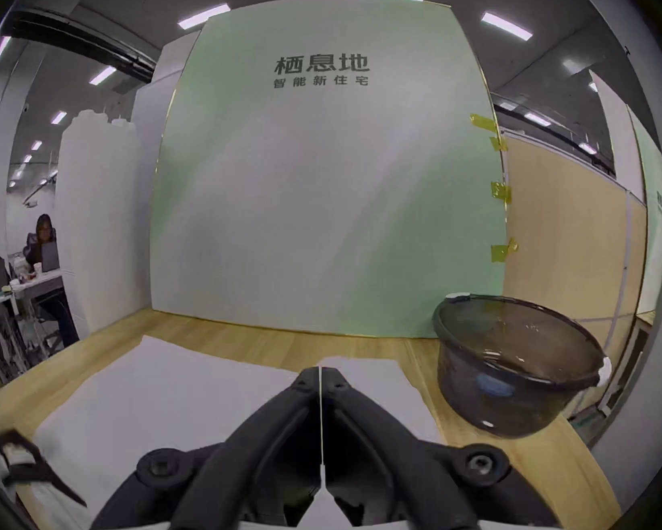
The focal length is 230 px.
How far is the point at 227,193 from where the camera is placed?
1.966ft

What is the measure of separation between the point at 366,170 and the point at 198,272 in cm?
57.1

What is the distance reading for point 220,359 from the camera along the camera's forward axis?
44.9 cm

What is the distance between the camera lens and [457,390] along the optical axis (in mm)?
311

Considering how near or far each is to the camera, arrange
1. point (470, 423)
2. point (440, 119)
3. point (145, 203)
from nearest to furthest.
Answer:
point (470, 423) → point (440, 119) → point (145, 203)

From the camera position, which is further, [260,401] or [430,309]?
[430,309]

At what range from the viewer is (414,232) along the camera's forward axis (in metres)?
0.579

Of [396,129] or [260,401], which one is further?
[396,129]

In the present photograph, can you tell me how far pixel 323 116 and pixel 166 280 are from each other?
0.712 metres

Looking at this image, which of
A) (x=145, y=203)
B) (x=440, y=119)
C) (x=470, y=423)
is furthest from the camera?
(x=145, y=203)

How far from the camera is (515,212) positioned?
551 millimetres

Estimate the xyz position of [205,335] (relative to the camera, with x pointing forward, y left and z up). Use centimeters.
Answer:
(55.1, 34.7, -19.4)

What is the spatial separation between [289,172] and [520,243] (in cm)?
73.0

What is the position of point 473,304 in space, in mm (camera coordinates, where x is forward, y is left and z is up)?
(486, -348, -95)

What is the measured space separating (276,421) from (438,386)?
457mm

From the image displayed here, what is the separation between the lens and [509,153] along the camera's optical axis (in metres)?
0.541

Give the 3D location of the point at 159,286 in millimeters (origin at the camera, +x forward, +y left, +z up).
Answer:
(635, 581, -73)

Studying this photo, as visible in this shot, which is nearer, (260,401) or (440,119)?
(260,401)

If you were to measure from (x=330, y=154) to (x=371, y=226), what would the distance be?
22.8 centimetres

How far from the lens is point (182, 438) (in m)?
0.227

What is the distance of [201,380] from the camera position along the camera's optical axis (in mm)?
369

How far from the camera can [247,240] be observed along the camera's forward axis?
606 millimetres

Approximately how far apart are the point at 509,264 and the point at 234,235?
823 mm
